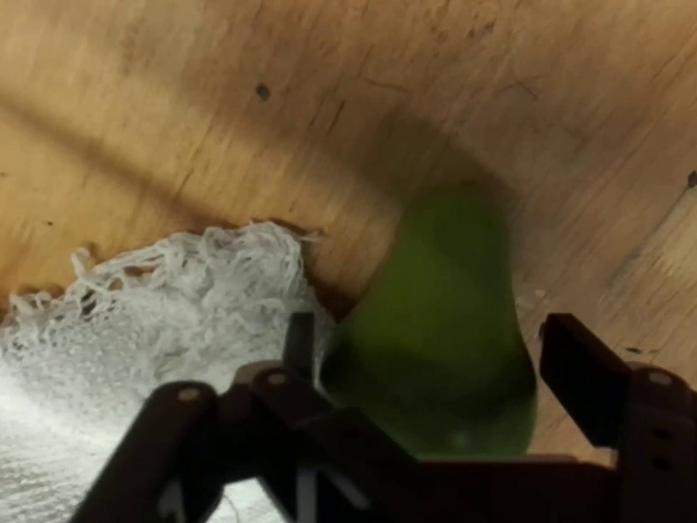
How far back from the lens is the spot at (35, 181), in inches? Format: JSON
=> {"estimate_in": 6.4}
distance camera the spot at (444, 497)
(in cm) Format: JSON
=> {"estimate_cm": 7.7}
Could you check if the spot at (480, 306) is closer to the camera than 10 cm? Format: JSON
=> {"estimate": false}
